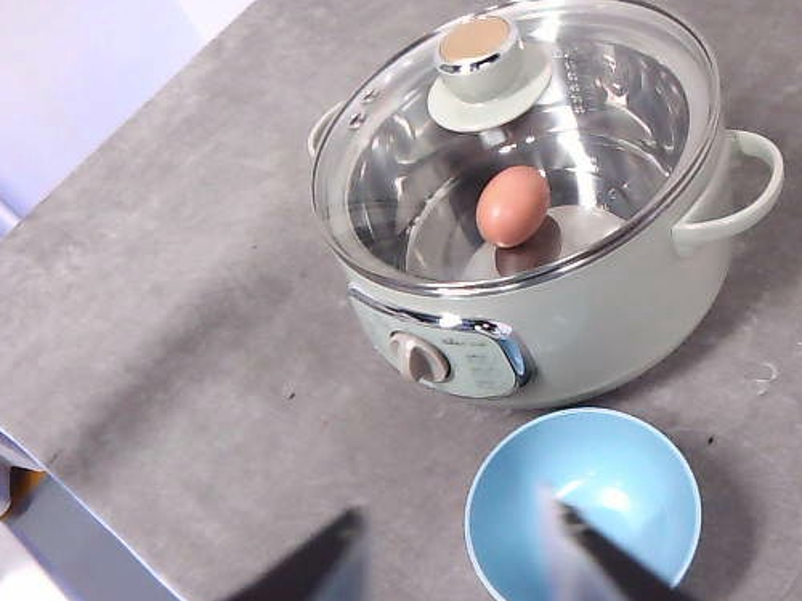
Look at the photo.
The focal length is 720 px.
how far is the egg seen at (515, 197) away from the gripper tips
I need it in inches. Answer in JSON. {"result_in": 13.9}
